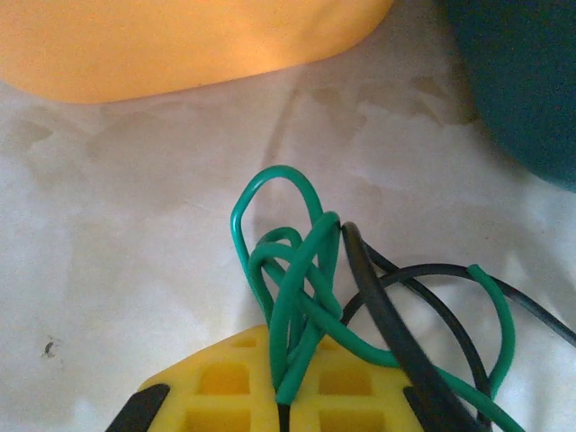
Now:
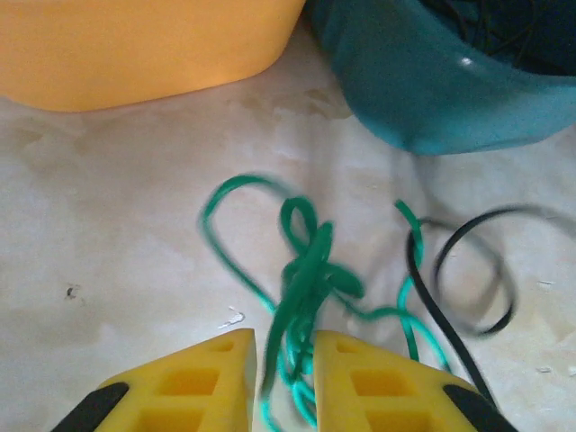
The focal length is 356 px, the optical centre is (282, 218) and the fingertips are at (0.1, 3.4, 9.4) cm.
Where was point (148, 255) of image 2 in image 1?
[152, 308]
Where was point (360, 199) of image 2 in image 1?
[468, 256]
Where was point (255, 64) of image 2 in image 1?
[338, 38]
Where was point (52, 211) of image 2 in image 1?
[47, 235]
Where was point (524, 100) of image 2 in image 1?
out of view
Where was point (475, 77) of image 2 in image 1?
out of view
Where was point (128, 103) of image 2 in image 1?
[160, 91]
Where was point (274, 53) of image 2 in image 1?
[368, 21]
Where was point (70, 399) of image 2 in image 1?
out of view
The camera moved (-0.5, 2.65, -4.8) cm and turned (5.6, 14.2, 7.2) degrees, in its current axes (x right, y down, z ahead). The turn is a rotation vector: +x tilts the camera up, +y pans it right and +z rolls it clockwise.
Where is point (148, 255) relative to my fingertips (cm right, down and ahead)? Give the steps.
Match in image 1: (152, 308)
Lens distortion: small
With the camera's turn undone = (152, 308) rotated by (-5.6, -14.2, -7.2) degrees = (50, 386)
Disparity in y = 386 - 255 = 131 px
Pixels from centre = 386 - 218 = 168 px
Depth = (focal length * move down - pixels from centre * move ahead) / disparity = (356 * 2.65 - 168 * (-4.8)) / 131 = (943.4 - (-806.4)) / 131 = 1749.8 / 131 = 13.4 cm
Right of the camera = (x - centre x) * depth / focal length = (148 - 282) * 13.4 / 356 = -5.0 cm
Down from the camera = (y - centre y) * depth / focal length = (255 - 218) * 13.4 / 356 = 1.4 cm
From the fingertips = (right, down, depth) - fingertips = (-5.0, 1.4, 13.4) - (0.1, 3.4, 9.4) = (-5.1, -2.0, 4.0) cm
Between the fingers? no
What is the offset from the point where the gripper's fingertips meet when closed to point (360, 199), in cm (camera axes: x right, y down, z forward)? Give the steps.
Match in image 1: (468, 256)
Lens distortion: small
With the camera's turn undone = (468, 256) rotated by (-5.6, -14.2, -7.2) degrees = (373, 270)
Disparity in y = 270 - 199 = 71 px
Pixels from centre = 270 - 218 = 52 px
Depth = (focal length * move down - pixels from centre * move ahead) / disparity = (356 * 2.65 - 52 * (-4.8)) / 71 = (943.4 - (-249.6)) / 71 = 1193 / 71 = 16.8 cm
Right of the camera = (x - centre x) * depth / focal length = (360 - 282) * 16.8 / 356 = 3.7 cm
Down from the camera = (y - centre y) * depth / focal length = (199 - 218) * 16.8 / 356 = -0.9 cm
From the fingertips = (right, down, depth) - fingertips = (3.7, -0.9, 16.8) - (0.1, 3.4, 9.4) = (3.6, -4.3, 7.4) cm
Between the fingers? no
